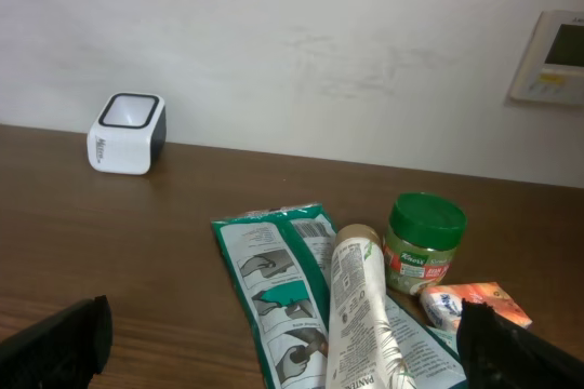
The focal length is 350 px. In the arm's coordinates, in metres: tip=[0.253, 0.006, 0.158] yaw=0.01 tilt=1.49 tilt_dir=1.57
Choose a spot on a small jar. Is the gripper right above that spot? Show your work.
Small jar: pixel (426, 227)
Where the gripper would land: below the image
Offset right in the image: about 0.137 m
Offset up in the image: about 0.188 m
Image right, in the arm's axes = (cos(yaw), sin(yaw)) = (cos(0.01), sin(0.01)) = (1.000, 0.010)
Image up, in the arm's axes = (-sin(yaw), cos(yaw)) = (-0.010, 1.000)
Move = offset right * image right + offset up * image up = 0.137 * (1.000, 0.010) + 0.188 * (-0.010, 1.000) = (0.135, 0.189) m
Goal = tip + move = (0.253, 0.006) + (0.135, 0.189) = (0.388, 0.195) m
Distance to move = sqrt(0.135^2 + 0.189^2) = 0.232 m
Lined up (within 0.02 m)? 0.232 >= 0.02, so no
